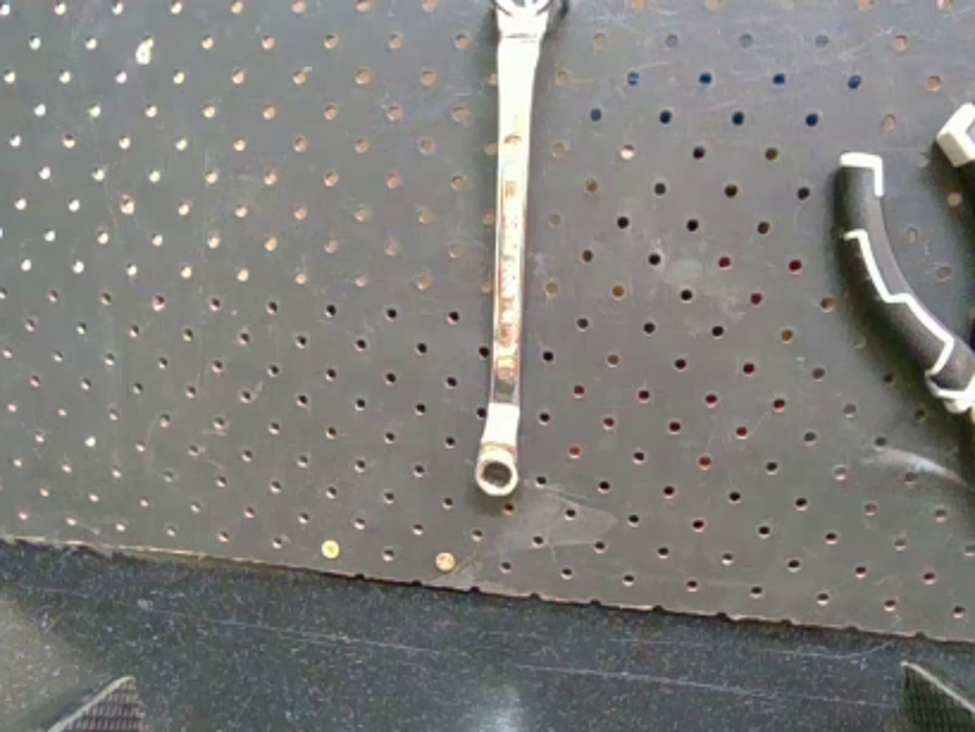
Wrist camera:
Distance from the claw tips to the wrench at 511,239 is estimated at 22.4 cm.
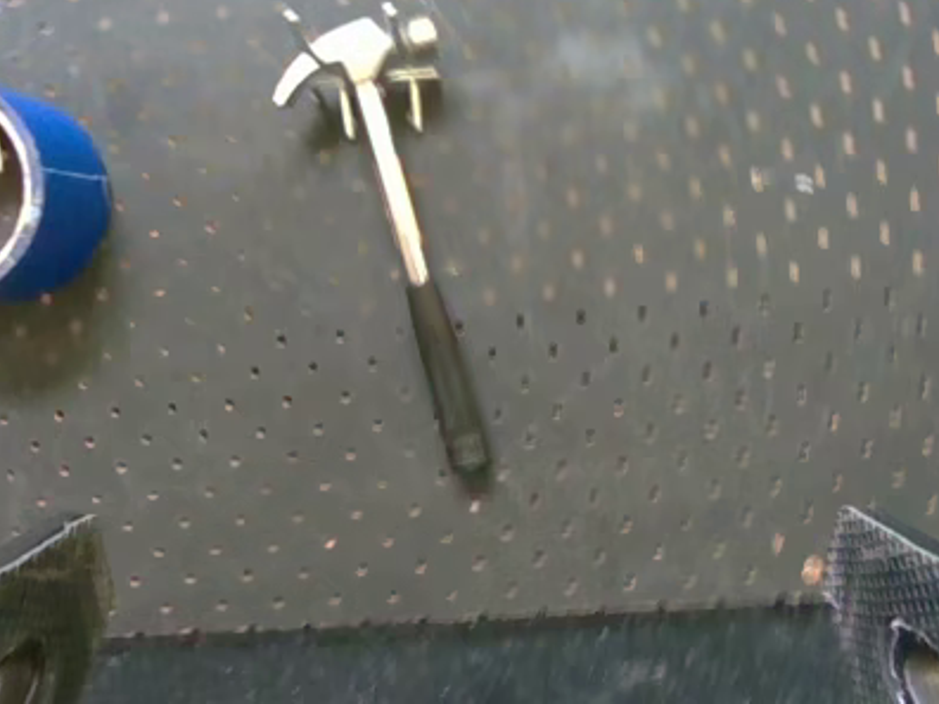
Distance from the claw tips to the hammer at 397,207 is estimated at 24.2 cm.
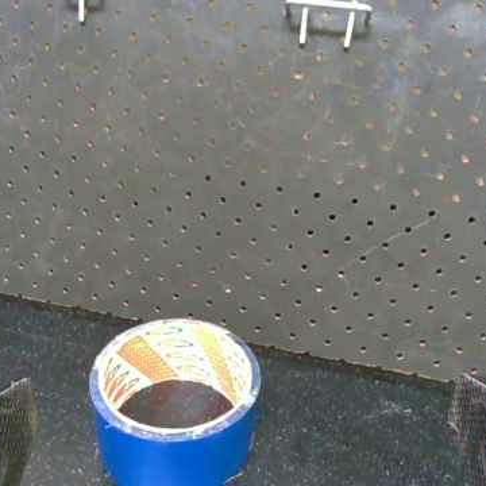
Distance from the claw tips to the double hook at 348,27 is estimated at 26.1 cm.
